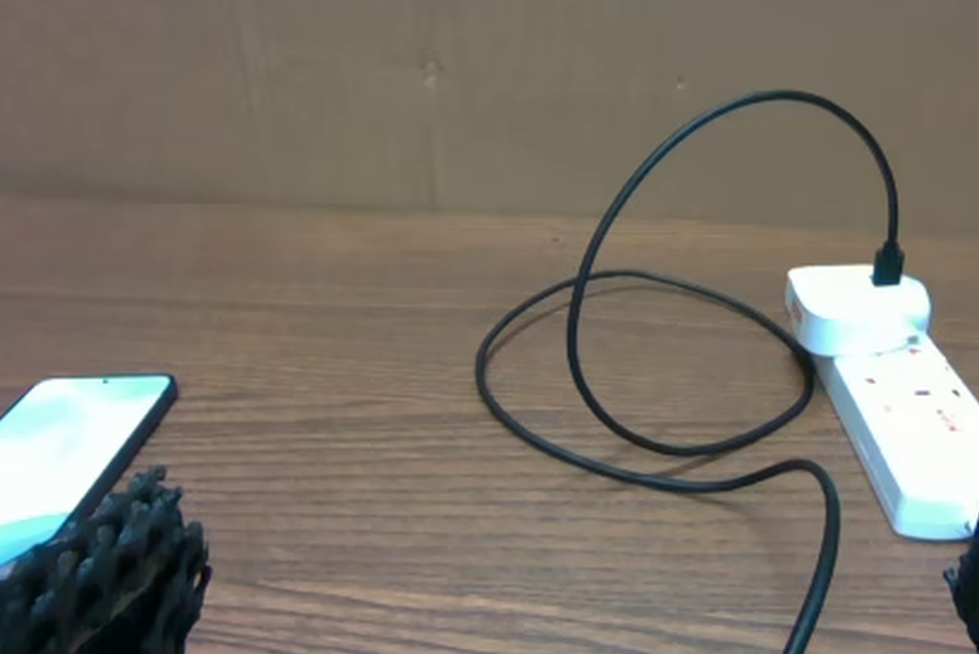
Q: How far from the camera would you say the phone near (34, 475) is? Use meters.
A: 0.348m.
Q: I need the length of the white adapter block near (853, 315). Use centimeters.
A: 7.1cm.
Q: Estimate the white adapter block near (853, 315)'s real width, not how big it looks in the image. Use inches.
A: 1.8in.
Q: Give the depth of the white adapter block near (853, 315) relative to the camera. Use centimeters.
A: 39.7cm.
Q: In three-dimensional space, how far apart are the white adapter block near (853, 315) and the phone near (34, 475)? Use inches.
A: 15.5in.
